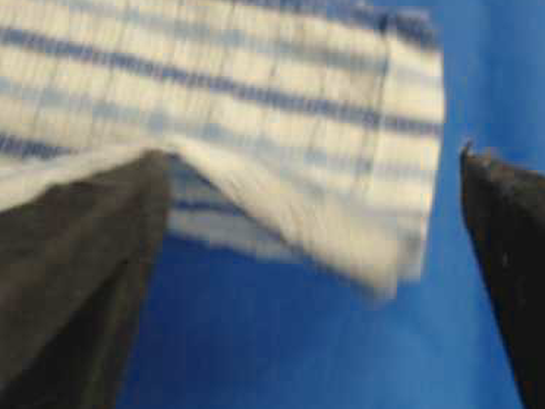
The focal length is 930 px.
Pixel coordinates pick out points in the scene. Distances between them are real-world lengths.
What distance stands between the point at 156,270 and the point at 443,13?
0.356 ft

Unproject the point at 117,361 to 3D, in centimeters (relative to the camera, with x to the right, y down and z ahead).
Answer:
(-2.3, 2.3, 13.8)

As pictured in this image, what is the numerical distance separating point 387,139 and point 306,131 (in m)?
0.021

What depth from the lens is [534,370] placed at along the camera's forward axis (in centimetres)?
13.3

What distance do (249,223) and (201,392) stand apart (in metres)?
0.042

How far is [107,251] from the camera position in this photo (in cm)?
12.6

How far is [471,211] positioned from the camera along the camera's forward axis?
161 mm

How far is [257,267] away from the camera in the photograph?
236 mm

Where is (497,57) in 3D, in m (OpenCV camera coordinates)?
(0.064, -0.041, 0.261)

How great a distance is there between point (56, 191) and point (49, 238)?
0.87 inches

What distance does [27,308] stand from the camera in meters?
0.099

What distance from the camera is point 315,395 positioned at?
233 millimetres

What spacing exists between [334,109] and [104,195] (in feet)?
0.384

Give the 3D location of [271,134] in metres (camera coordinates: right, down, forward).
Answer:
(0.000, -0.018, 0.234)

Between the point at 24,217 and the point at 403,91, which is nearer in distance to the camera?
the point at 24,217

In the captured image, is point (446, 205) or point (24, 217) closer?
point (24, 217)

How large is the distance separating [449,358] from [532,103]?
7.5 cm

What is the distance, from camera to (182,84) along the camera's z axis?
0.234m

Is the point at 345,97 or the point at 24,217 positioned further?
the point at 345,97

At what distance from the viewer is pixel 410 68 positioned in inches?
9.66

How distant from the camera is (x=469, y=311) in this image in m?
0.244
